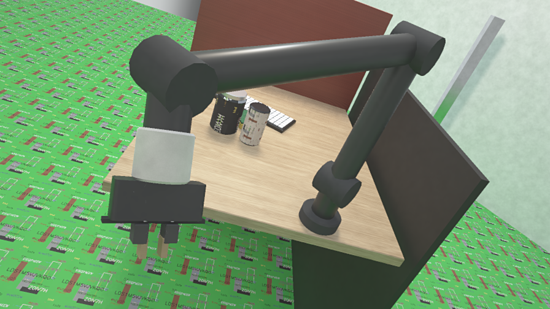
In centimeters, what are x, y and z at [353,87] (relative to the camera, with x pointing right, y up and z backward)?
(35.3, 29.8, -162.6)

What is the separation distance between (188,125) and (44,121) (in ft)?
7.197

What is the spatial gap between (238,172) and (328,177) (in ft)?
0.871

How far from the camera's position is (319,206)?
0.856 m

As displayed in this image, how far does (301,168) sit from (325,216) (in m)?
0.265

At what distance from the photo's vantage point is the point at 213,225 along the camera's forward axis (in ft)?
6.415

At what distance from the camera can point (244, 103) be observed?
1.085 meters

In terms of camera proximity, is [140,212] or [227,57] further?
[227,57]

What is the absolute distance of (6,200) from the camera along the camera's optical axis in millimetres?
1658

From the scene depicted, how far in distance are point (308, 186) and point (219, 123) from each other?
1.069ft

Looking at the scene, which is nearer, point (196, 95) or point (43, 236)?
point (196, 95)

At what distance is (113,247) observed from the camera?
1.635 m

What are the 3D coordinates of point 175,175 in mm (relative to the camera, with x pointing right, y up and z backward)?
(-122, -25, -446)

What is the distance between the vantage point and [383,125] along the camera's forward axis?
2.482 feet

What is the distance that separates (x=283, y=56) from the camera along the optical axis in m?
0.522

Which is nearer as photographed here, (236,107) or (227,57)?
(227,57)

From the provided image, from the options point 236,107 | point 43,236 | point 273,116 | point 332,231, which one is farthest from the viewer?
point 43,236

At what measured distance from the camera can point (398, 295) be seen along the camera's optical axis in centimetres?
95.0

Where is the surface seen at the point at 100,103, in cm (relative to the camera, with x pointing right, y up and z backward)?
(-124.6, 36.3, -260.4)

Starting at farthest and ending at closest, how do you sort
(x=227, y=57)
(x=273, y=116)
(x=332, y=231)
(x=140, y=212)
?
(x=273, y=116)
(x=332, y=231)
(x=227, y=57)
(x=140, y=212)

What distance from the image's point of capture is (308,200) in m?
0.907

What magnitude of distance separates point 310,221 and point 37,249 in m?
1.271

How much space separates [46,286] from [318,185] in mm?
1200
